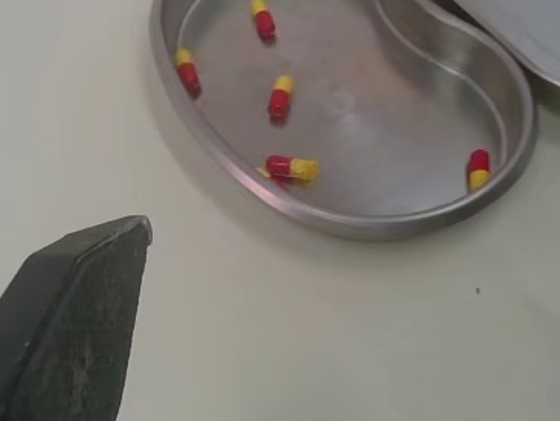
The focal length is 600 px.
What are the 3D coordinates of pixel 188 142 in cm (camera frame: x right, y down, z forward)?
(-3.6, -2.7, 24.1)

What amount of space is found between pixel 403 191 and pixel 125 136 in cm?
11.3

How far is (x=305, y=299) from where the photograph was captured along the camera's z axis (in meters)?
0.20

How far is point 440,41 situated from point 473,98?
0.03m

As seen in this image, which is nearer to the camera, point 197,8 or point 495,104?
point 495,104

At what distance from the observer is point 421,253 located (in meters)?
0.21

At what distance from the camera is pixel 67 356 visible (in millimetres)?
70

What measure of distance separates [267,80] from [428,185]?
0.08 m

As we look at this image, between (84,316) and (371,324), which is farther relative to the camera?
(371,324)

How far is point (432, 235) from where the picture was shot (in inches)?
8.43

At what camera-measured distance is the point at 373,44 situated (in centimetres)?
25.8

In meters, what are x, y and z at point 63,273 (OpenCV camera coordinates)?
(-0.026, 0.008, 0.074)

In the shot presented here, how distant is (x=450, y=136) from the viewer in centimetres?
23.3

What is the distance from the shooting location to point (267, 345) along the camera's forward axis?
19.8 centimetres

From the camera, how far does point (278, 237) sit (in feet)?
0.71

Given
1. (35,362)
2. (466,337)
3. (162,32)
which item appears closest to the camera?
(35,362)

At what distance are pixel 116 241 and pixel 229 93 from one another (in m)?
0.17

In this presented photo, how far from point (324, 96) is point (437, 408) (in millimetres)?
130

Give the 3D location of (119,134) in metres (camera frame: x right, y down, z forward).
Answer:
(-0.065, -0.031, 0.245)

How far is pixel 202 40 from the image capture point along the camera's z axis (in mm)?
271

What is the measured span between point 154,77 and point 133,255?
0.582 ft

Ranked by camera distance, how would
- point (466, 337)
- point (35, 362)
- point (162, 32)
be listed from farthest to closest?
point (162, 32)
point (466, 337)
point (35, 362)

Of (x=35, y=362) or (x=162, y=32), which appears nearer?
(x=35, y=362)
